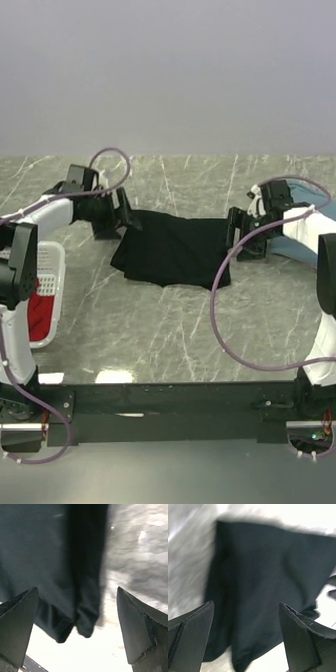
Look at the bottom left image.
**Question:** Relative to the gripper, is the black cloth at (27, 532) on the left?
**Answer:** Yes

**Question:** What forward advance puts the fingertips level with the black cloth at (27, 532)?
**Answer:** 2.6 cm

